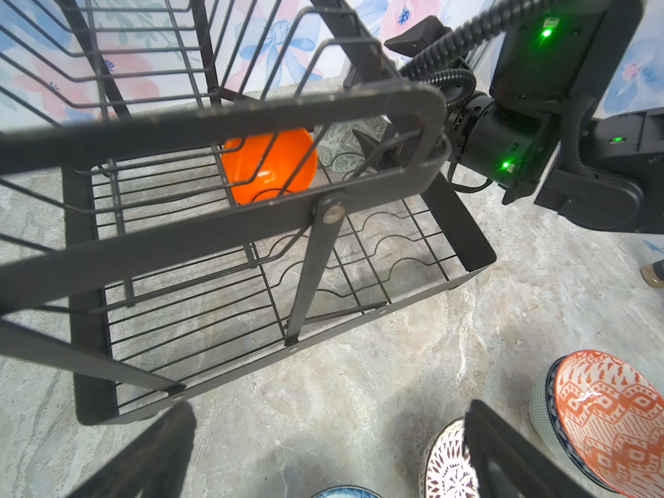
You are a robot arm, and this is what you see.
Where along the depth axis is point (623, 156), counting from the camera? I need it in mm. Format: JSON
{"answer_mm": 179}
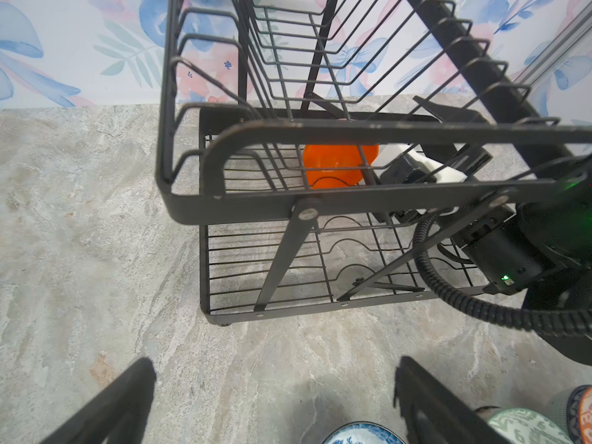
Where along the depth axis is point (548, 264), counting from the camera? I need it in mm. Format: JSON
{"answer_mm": 226}
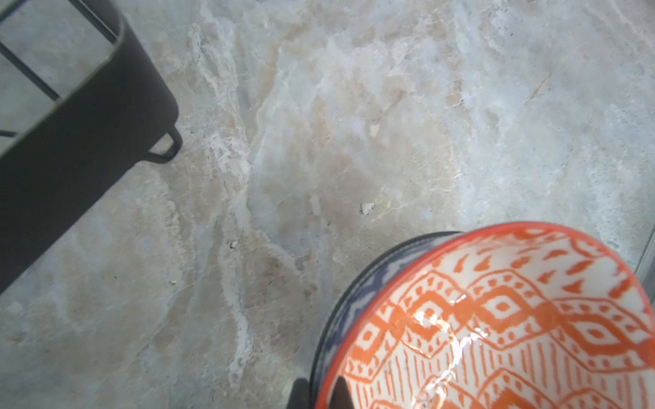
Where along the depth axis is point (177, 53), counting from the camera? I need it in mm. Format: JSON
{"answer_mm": 153}
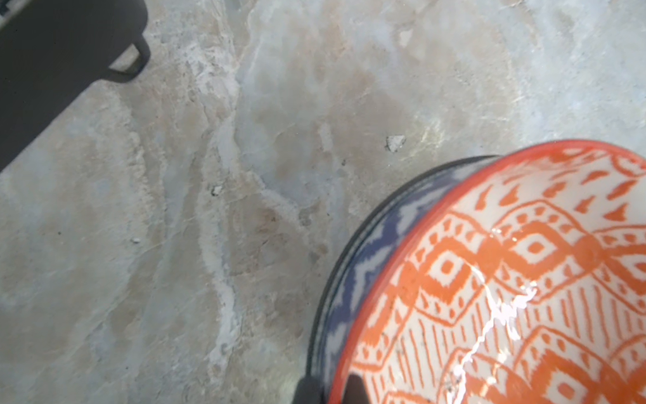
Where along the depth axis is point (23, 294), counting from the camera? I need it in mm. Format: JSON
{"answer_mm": 153}
